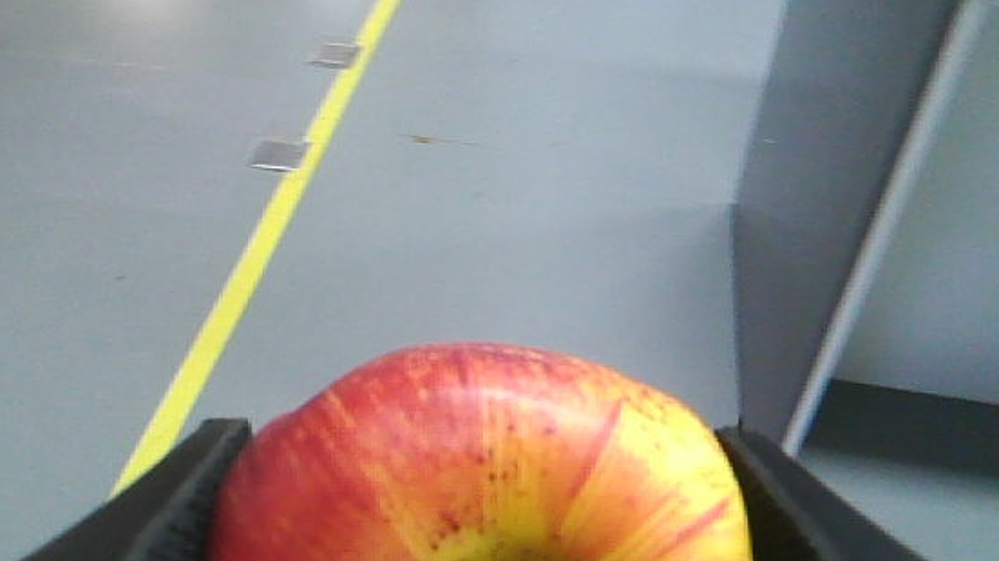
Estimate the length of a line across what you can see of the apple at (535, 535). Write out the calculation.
True size ≈ 6.0 cm
Edges: (210, 535), (748, 535)
Size in pixels = 748 − 210 = 538 px
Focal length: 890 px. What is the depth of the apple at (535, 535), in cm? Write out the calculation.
Distance = focal length × true size ÷ size in pixels = 890 × 6.0 ÷ 538 = 9.9 cm
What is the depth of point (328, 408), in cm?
10.4
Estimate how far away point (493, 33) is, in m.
2.458
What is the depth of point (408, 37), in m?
2.448
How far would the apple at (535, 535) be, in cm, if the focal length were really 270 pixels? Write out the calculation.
Distance = focal length × true size ÷ size in pixels = 270 × 6.0 ÷ 538 = 3.0 cm
